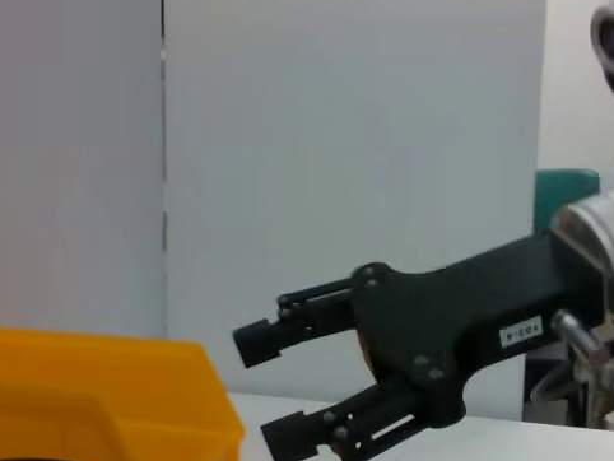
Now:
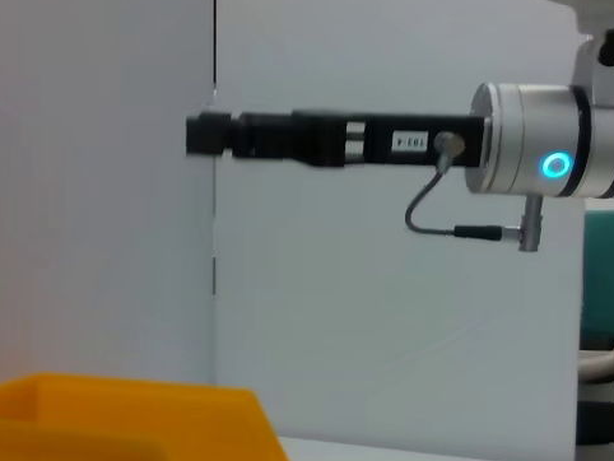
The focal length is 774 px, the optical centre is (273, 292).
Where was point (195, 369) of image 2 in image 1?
[145, 326]
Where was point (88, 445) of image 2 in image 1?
[25, 397]
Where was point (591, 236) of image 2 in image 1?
[541, 195]
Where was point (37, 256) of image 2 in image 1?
out of view
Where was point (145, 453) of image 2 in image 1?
[84, 405]
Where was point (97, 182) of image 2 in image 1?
[37, 129]
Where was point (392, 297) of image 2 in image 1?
[345, 252]
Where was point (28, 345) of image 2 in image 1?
out of view
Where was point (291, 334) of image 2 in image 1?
[243, 289]
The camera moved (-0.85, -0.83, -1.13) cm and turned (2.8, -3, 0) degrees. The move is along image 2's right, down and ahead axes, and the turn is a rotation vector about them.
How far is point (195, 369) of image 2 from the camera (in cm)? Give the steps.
In image 1: (145, 326)
Lens distortion: small
Without the rotation = (145, 326) rotated by (-2.8, 3, 0) degrees = (186, 364)
Disparity in x = 186 − 195 = -9 px, too small to triangulate
Estimated depth ≈ 87.6 cm
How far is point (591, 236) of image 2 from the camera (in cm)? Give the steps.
In image 1: (541, 195)
Lens distortion: small
Without the rotation = (541, 195) rotated by (-2.8, 3, 0) degrees = (586, 232)
Disparity in x = 586 − 591 = -5 px, too small to triangulate
Estimated depth ≈ 174.2 cm
